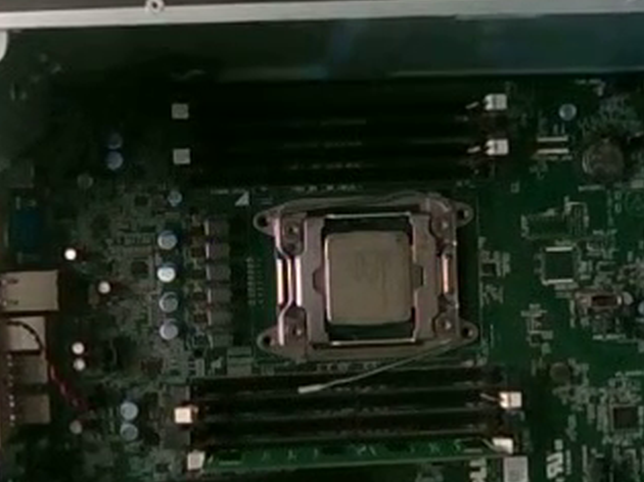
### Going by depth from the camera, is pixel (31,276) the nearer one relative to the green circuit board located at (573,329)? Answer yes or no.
yes

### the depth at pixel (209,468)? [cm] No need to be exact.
36cm

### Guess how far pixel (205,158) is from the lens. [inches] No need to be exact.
15in

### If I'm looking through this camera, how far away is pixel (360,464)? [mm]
376mm

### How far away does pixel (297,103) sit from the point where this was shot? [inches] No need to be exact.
15in

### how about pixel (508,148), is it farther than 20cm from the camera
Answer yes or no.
yes

